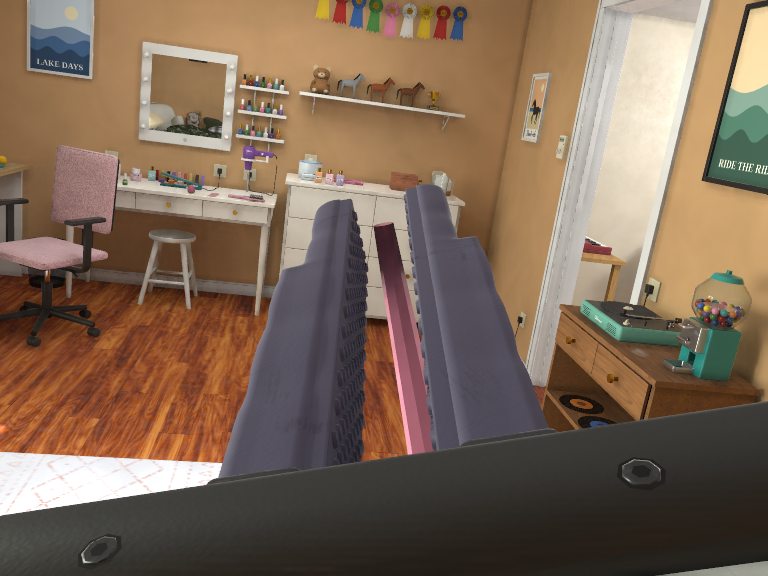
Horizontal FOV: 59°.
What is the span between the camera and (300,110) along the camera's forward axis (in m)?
4.601

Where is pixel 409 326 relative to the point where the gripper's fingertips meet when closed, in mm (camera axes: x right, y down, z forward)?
(7, 29, -1)

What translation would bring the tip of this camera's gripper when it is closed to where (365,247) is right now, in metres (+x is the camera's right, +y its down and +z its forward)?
(-0.120, -0.245, 4.218)

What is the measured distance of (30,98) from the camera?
4391 mm

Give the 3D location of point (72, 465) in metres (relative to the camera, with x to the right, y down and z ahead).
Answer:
(-1.144, 0.652, 2.505)

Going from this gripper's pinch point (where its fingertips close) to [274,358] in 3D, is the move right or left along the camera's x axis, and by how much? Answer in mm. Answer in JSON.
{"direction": "left", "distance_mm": 21}

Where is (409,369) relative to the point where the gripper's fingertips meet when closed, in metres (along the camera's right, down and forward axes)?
(0.007, 0.043, 0.001)

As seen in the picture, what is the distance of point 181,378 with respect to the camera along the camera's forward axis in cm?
337.7

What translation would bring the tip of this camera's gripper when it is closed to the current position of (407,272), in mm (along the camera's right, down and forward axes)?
(155, -85, 4296)

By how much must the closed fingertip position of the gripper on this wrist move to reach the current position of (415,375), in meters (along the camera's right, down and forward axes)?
(0.009, 0.045, 0.002)

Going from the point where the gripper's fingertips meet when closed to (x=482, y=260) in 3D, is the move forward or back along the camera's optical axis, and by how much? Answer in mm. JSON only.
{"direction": "back", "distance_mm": 60}

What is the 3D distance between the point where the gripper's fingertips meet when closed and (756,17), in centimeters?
253.8

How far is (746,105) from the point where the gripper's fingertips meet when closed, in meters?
2.443

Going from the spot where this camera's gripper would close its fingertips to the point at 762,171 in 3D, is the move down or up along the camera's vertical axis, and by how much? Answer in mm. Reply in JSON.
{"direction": "up", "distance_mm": 349}

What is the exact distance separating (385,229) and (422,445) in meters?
0.069

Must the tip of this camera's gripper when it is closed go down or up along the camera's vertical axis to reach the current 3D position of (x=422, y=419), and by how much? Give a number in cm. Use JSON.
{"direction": "down", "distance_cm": 5.9}

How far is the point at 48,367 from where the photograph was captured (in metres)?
3.291

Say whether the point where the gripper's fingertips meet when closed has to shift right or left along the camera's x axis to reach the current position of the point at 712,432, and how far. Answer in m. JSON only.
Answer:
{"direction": "right", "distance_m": 0.035}
